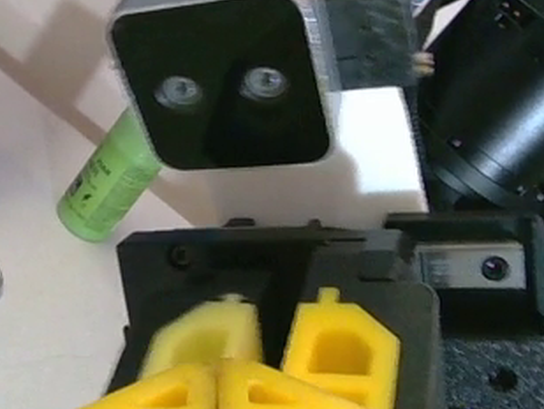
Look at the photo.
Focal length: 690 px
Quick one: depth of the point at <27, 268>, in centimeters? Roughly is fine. roughly 48 cm
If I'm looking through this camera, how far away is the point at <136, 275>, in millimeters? roughly 168 mm
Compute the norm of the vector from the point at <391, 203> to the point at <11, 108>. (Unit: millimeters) roughly 522 mm
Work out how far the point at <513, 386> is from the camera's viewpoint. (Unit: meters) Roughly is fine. roughly 0.16 m
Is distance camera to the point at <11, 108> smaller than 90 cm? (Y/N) Y
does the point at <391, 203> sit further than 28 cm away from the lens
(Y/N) N
